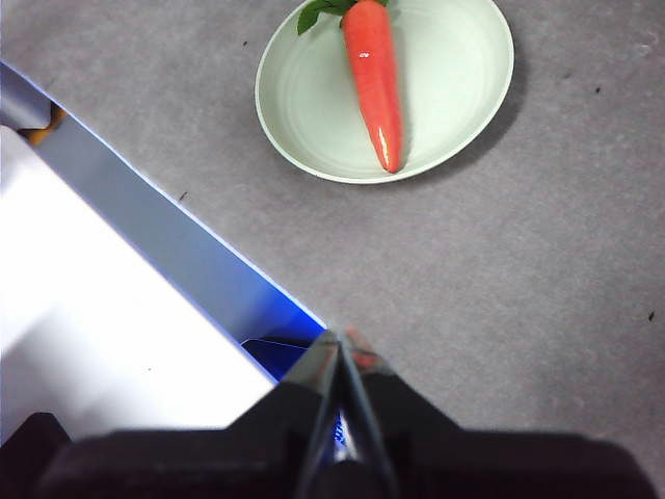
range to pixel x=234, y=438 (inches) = 2
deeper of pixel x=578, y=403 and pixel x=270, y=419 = pixel x=578, y=403
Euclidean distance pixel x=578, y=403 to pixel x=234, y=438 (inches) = 11
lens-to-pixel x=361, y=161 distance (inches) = 14
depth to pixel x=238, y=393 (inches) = 14
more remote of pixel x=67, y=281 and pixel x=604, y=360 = pixel x=67, y=281
